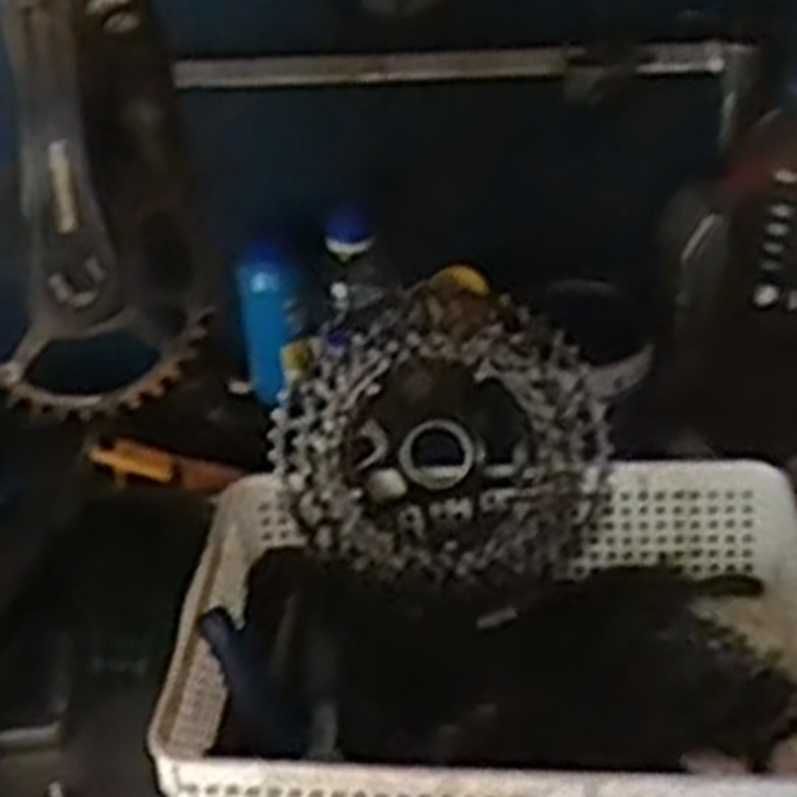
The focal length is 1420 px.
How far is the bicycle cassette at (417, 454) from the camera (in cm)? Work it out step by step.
Opposite edges: (268, 439), (610, 439)
Real span: about 20.9 cm
Span in the image = 610 - 268 = 342 px
Distance from the camera = focal length * real span / span in the image = 1420 * 20.9 / 342 = 86.8 cm
